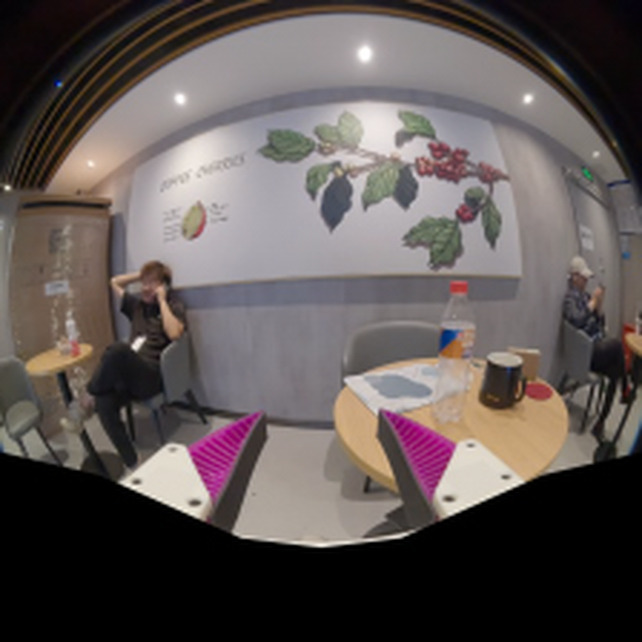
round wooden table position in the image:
column 365, row 439
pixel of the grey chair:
column 394, row 348
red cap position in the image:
column 460, row 288
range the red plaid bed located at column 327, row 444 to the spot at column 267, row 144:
not in frame
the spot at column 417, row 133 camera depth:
3.8 feet
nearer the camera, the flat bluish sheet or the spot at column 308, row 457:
the flat bluish sheet
